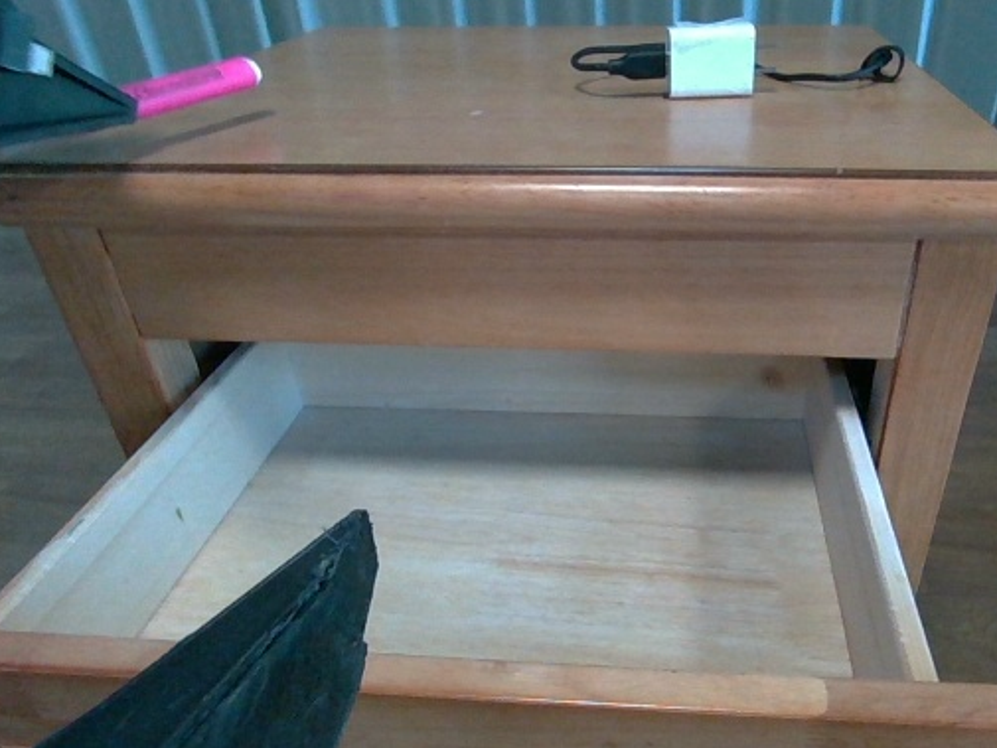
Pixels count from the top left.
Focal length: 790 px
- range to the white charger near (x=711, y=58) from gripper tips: 38.9 centimetres
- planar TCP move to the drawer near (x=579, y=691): 2.0 centimetres to the left, 12.9 centimetres down
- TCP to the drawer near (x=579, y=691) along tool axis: 7.2 centimetres
